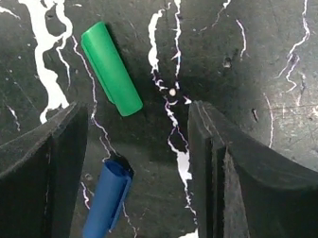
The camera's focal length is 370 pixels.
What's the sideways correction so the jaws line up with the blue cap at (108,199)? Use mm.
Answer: About 15 millimetres left.
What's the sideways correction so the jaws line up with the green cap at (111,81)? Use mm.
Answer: About 12 millimetres left.
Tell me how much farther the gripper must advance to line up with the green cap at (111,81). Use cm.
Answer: Roughly 1.5 centimetres ahead of the tips.
